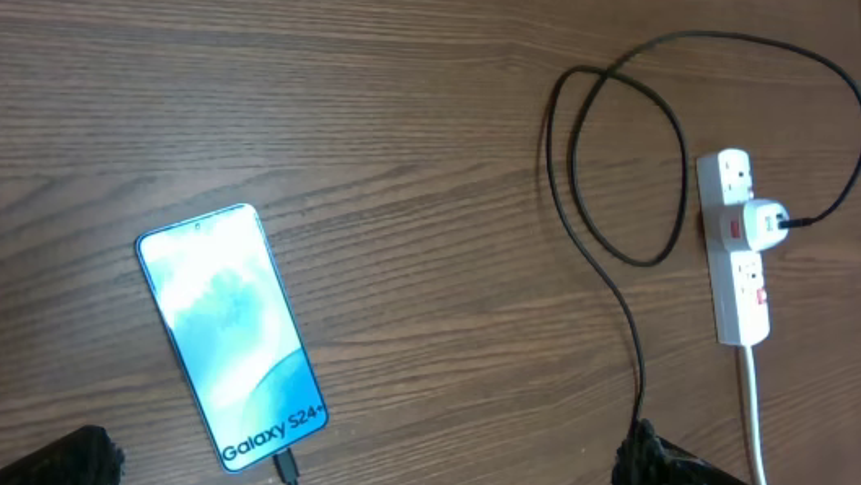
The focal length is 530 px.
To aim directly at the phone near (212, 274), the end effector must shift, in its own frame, down.
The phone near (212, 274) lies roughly 0.25 meters from the fingertips.
